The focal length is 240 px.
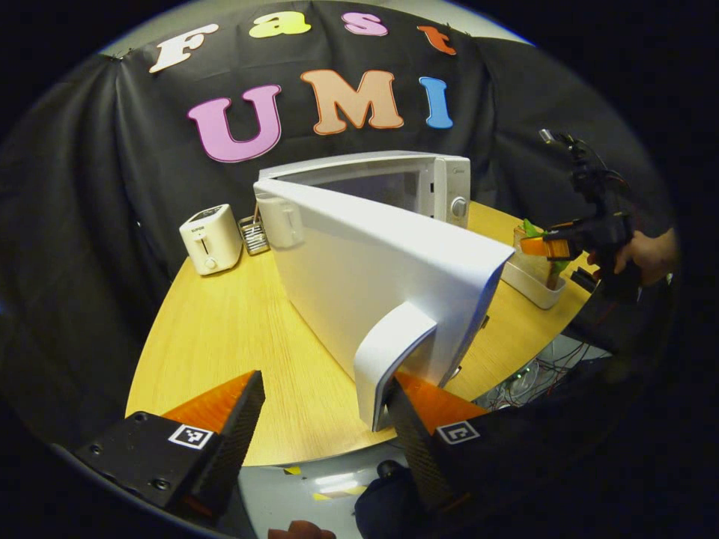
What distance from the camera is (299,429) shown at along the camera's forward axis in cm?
20.0

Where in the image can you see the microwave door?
[380,277]

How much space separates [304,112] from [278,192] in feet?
2.001

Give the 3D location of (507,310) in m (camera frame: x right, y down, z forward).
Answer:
(0.260, 0.076, 0.352)

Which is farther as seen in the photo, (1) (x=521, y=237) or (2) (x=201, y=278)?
(2) (x=201, y=278)

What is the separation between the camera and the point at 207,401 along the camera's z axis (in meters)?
0.083

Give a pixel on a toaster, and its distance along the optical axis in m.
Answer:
[211,239], 0.478 m

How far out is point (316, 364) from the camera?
11.37 inches

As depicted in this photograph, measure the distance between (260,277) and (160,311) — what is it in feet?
0.846

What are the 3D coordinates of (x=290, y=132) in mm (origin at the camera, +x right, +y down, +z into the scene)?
(-192, -488, 611)

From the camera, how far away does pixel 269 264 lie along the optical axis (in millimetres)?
548

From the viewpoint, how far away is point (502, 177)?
92.0 centimetres

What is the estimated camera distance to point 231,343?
1.047 ft

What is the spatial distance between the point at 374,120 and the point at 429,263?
811 mm

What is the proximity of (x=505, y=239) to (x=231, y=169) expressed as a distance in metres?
0.850

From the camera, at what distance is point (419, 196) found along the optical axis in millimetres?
434

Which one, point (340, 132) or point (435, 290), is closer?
point (435, 290)

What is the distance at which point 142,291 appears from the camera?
1.703 feet

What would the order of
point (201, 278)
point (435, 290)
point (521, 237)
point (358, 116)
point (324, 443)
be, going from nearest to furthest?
point (435, 290), point (324, 443), point (521, 237), point (201, 278), point (358, 116)
